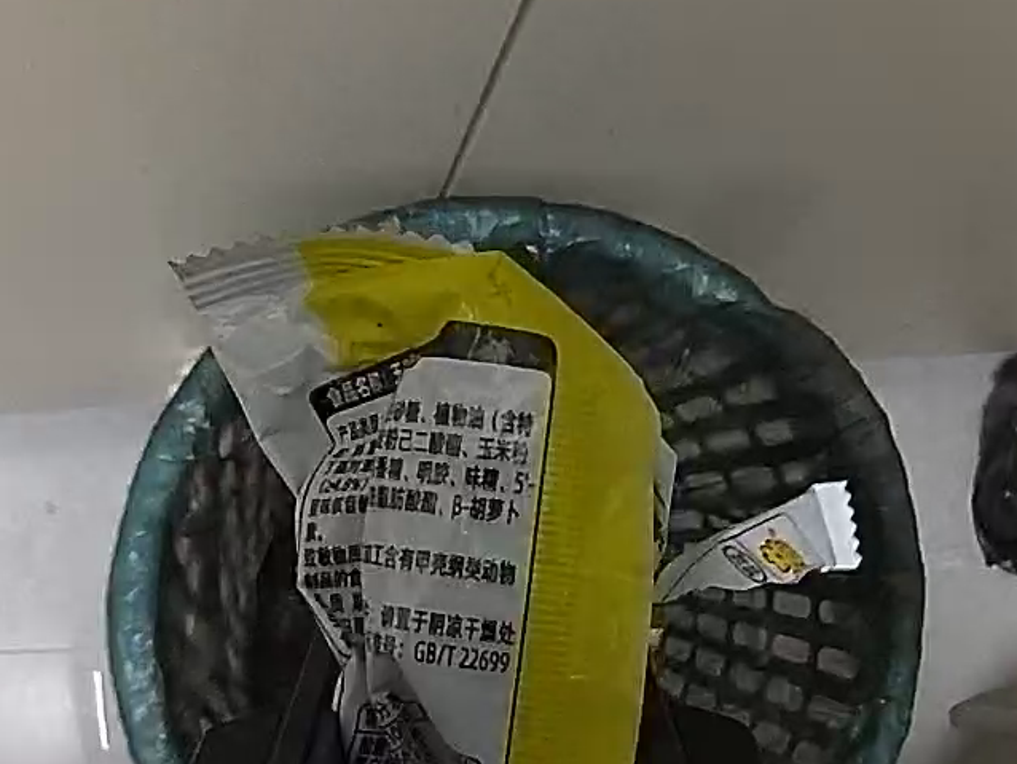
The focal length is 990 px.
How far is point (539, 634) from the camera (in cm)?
8.6
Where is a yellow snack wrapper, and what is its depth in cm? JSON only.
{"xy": [475, 461], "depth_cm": 8.8}
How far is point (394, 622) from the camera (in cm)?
8.7
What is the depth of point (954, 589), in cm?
91.7
